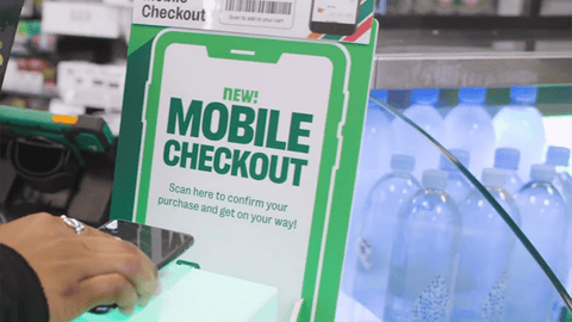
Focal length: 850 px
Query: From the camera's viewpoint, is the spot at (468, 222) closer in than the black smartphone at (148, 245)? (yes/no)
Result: No
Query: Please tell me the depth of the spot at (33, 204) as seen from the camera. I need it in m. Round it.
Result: Its depth is about 1.17 meters.
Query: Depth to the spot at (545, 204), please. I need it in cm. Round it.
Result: Roughly 115 centimeters from the viewpoint.
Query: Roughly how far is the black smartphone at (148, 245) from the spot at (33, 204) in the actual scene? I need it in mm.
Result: Around 423 millimeters.
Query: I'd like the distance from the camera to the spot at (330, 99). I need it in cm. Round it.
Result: Maybe 89 centimeters.
